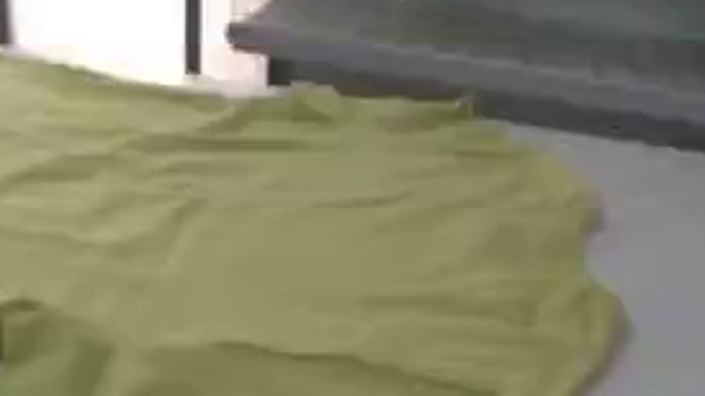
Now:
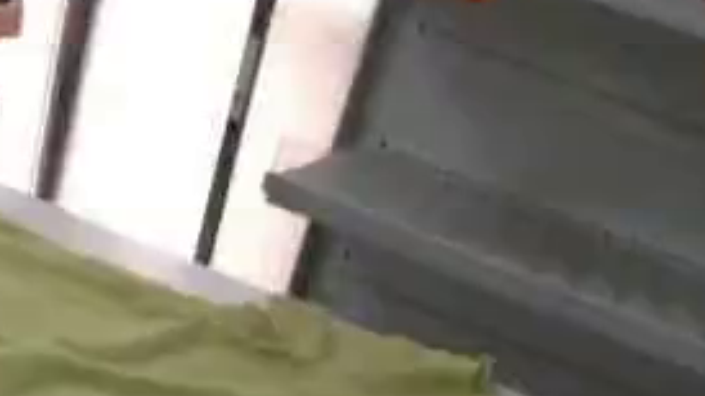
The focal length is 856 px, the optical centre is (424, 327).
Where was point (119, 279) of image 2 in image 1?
[180, 91]
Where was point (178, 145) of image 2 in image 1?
[122, 30]
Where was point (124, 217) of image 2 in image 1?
hidden
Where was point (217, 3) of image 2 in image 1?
out of view
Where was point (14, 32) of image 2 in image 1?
out of view
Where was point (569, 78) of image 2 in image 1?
out of view
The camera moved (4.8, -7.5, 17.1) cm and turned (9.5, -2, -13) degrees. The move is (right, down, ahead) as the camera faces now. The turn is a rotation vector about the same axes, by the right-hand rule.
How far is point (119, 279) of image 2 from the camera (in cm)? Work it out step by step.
Match in image 1: (180, 91)
Lens distortion: small
Corrected for the turn = (180, 91) rotated by (-9.5, 2, 13) degrees = (261, 196)
Disparity in x = 261 - 119 = 142 px
Pixels from centre = 261 - 424 = -163 px
Depth = (focal length × move right - pixels from centre × move ahead) / disparity = (856 × 4.8 - (-163) × 17.1) / 142 = (4108.8 - (-2787.3)) / 142 = 6896.1 / 142 = 48.6 cm
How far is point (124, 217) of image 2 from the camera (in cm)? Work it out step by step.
Match in image 1: hidden, so can't triangulate
Depth ≈ 183.4 cm
